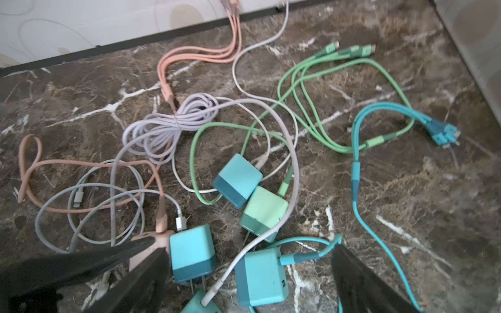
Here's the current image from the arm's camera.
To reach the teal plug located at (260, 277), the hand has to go right.
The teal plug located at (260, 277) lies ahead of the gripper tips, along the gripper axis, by 3.8 centimeters.
